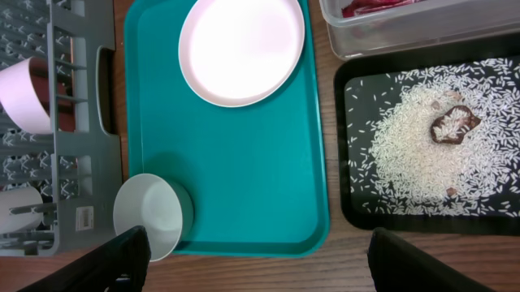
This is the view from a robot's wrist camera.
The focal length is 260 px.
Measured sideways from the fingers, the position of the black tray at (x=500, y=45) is 25.0cm right.
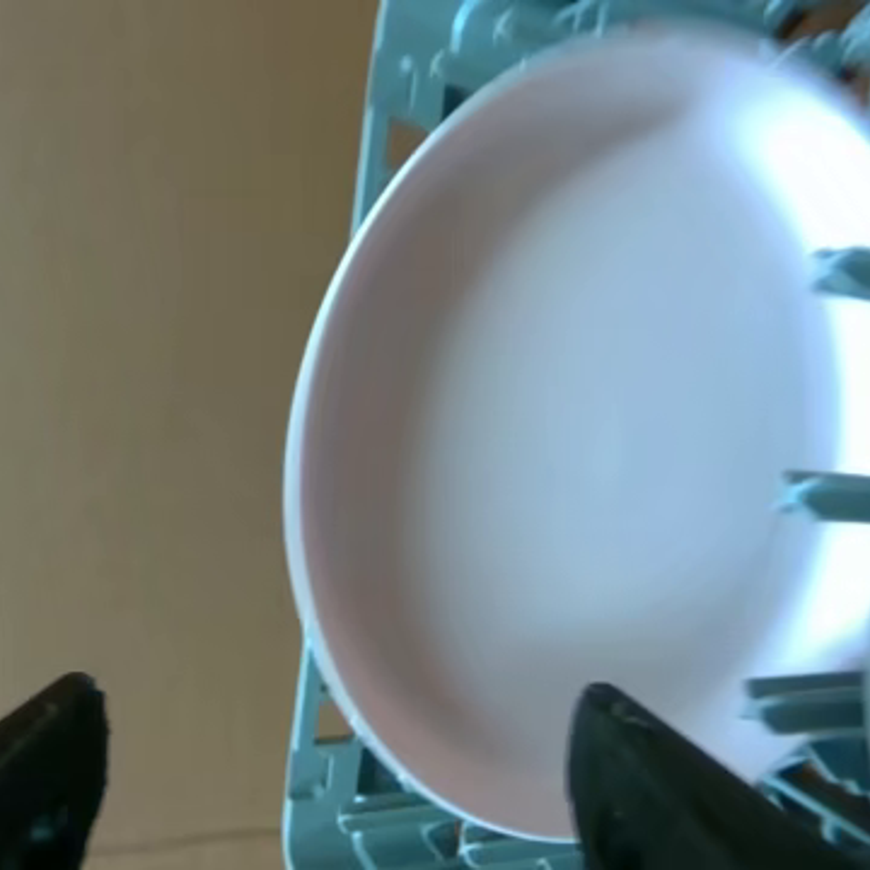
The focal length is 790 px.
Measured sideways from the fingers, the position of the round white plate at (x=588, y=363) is 7.1cm right.
